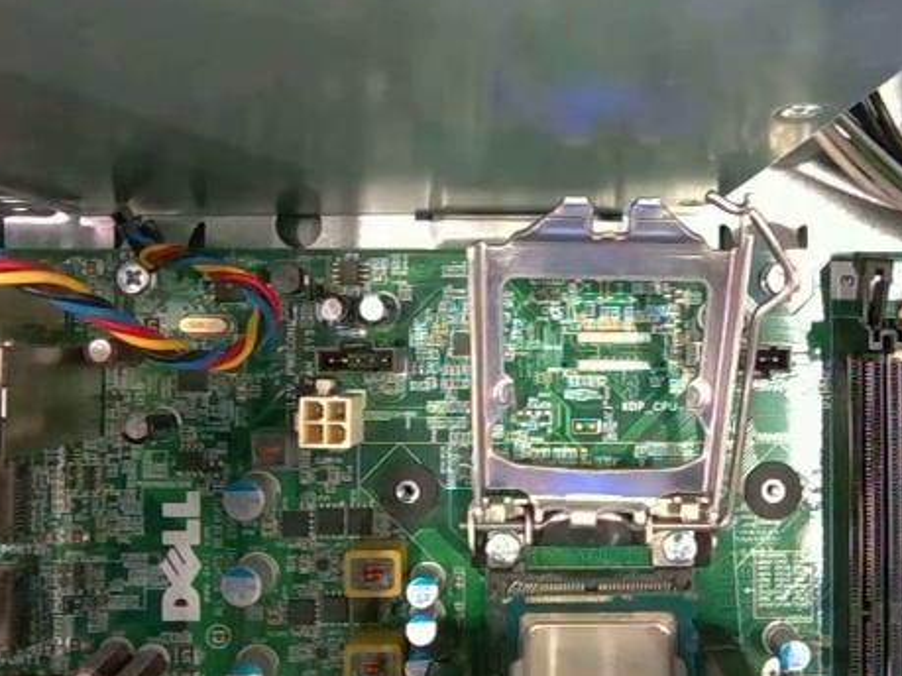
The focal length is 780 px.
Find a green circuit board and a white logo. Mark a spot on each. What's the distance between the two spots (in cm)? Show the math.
Green circuit board: at (105, 498), depth ≈ 15.8 cm
White logo: at (183, 606), depth ≈ 15.8 cm
Offset across the image ≈ 2.7 cm
Depth offset = 15.8 − 15.8 = 0.0 cm
Distance = √(offset across the image² + depth offset²) = √(2.7² + 0.0²) = 2.7 cm
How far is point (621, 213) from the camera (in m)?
0.17
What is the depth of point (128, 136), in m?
0.10
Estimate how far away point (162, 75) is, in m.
0.08
